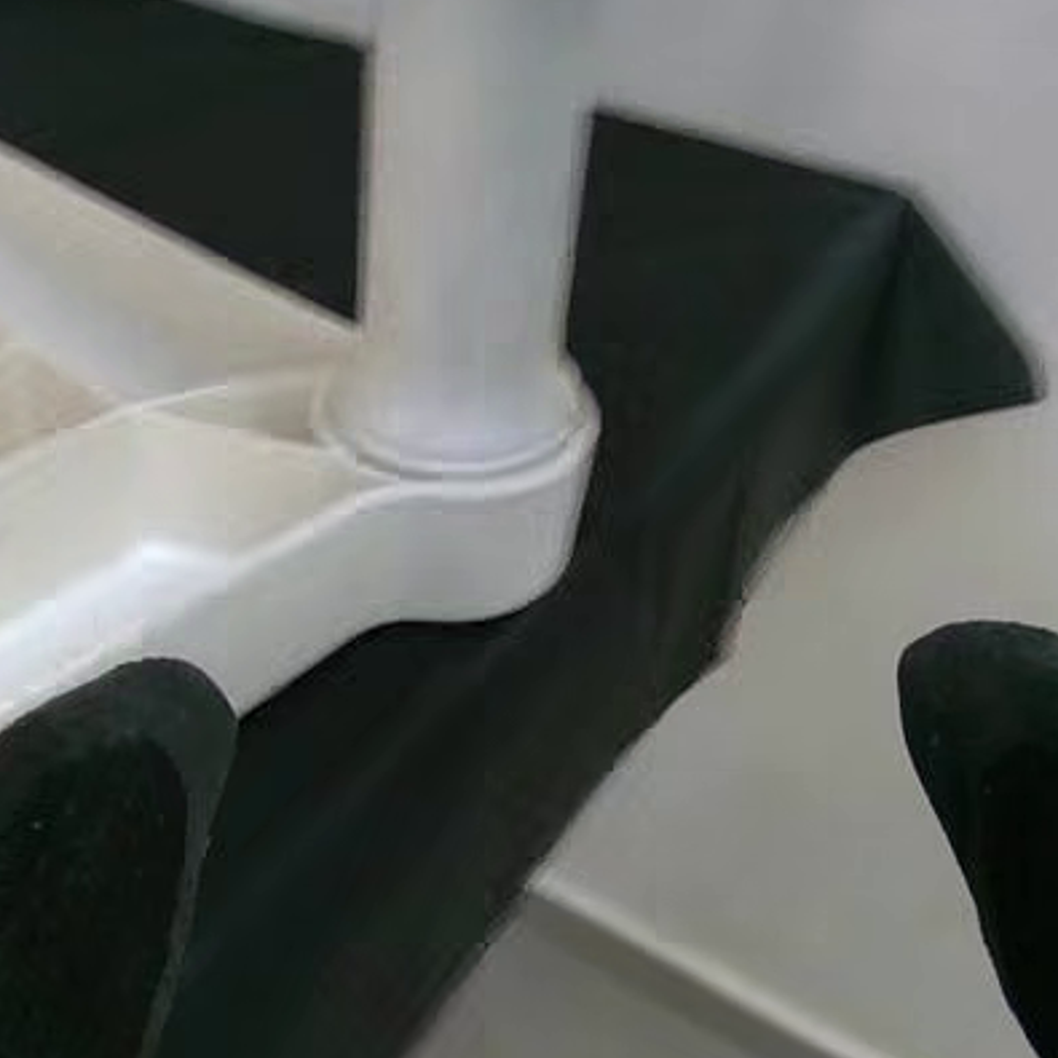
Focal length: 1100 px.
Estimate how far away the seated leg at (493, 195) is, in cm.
21.1
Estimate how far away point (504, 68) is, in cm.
18.2
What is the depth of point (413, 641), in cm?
24.0
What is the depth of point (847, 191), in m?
0.446
